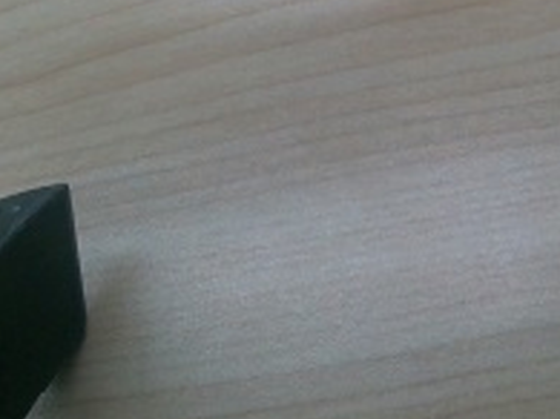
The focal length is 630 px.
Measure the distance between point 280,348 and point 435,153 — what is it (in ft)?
0.142

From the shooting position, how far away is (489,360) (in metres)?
0.096

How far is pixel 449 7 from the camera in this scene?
0.122 metres

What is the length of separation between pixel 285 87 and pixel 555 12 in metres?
0.057

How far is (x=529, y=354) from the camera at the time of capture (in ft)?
0.313

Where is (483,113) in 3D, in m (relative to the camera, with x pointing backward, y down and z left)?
(-0.112, -0.018, -0.038)

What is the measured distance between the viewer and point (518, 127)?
11.1 cm

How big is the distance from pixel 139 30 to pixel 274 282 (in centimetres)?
5.9

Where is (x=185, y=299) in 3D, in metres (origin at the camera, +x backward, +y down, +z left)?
(-0.103, 0.014, 0.015)

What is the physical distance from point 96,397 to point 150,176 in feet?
0.121

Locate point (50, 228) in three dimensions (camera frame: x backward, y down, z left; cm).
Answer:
(-7.9, 0.2, 2.8)

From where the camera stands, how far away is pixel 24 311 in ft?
0.244

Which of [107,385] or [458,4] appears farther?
[458,4]

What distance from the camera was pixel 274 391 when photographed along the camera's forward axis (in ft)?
0.316

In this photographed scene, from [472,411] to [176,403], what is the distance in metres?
0.044

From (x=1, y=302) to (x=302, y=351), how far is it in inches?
1.78

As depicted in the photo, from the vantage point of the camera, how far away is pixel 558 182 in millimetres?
106

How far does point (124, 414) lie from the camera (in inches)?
3.80

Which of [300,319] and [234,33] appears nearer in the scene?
[300,319]

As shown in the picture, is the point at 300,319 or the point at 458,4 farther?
the point at 458,4

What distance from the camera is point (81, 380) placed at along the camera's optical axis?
9.9 centimetres
